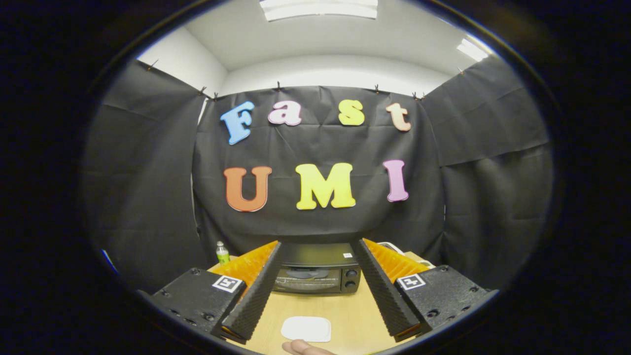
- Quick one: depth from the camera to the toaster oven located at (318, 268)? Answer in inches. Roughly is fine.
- approx. 18 in
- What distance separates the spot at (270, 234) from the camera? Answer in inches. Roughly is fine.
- approx. 34 in
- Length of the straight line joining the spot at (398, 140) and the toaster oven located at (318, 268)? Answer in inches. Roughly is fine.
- approx. 42 in
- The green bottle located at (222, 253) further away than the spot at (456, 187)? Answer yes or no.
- no
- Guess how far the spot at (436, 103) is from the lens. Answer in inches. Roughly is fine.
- approx. 36 in
